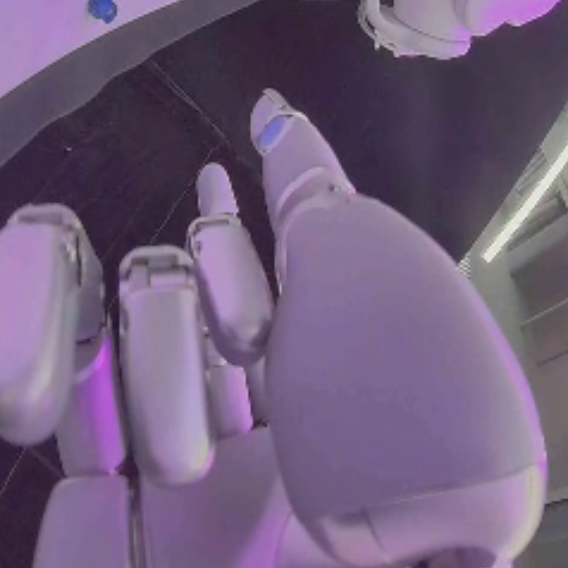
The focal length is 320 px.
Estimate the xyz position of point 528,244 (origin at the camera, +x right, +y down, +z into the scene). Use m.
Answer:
(2.310, -0.240, 2.498)

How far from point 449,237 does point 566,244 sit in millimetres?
2128

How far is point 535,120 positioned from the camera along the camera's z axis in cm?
95.7

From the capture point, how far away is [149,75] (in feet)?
2.84

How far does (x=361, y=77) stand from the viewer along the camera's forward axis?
0.97 metres

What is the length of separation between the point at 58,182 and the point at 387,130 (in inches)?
40.67

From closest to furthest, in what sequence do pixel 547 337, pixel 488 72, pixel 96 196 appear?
pixel 96 196, pixel 488 72, pixel 547 337

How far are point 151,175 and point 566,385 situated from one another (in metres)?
3.14

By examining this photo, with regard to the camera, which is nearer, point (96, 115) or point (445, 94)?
point (96, 115)

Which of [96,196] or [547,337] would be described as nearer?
[96,196]

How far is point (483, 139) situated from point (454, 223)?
0.30 meters

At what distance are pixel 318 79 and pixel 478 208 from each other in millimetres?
771

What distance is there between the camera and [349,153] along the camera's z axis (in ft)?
3.58

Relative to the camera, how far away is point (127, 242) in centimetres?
76.1

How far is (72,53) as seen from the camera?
229 mm

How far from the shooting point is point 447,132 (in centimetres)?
102.5

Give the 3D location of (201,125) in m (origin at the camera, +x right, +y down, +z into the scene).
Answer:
(-0.269, -0.402, 0.963)

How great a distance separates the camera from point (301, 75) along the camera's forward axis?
3.206ft

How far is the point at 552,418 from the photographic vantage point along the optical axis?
2031 millimetres

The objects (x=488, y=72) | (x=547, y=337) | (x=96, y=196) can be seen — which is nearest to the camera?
(x=96, y=196)

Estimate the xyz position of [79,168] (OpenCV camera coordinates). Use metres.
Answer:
(-0.532, -0.224, 0.717)

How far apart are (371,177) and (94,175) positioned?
911 millimetres

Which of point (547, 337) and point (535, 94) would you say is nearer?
point (535, 94)
